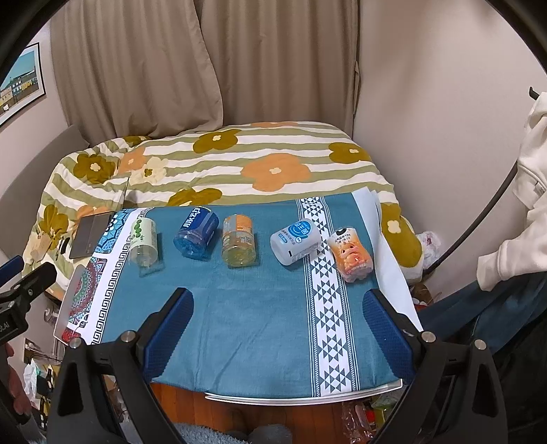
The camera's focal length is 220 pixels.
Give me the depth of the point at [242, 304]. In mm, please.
Roughly 332 millimetres from the viewpoint.
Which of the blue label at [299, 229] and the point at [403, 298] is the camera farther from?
The blue label at [299, 229], it's more distant.
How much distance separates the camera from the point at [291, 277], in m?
0.365 metres from the camera.
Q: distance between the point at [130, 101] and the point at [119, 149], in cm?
It comes to 36.3 centimetres.
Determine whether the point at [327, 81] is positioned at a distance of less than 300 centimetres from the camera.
Yes.
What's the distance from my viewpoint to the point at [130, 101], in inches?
Maybe 43.0 inches.
